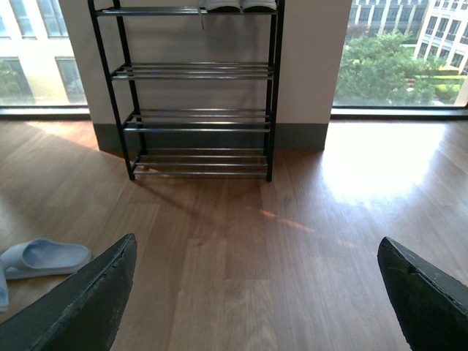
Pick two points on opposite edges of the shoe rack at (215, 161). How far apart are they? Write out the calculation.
Real span ≈ 53.4 cm
Edge pixels: (108, 90), (278, 90)
Span in the image = 278 - 108 = 170 px
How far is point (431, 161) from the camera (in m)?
1.160
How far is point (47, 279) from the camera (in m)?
0.686
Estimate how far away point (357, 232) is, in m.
0.804
